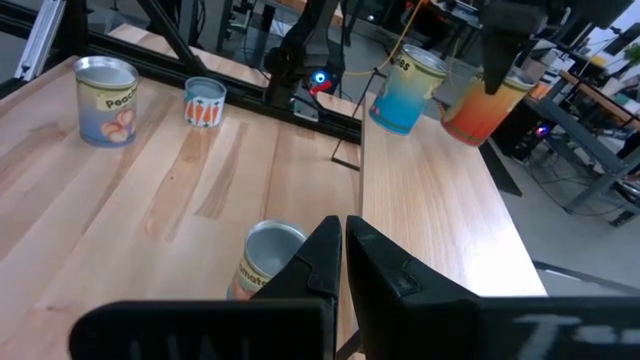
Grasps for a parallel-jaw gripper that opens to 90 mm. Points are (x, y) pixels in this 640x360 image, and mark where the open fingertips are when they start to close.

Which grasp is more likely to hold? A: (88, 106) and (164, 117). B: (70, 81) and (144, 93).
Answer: B

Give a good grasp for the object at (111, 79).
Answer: [[64, 88], [146, 95]]

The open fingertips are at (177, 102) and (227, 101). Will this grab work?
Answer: Yes

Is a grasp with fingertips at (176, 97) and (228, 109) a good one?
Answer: Yes

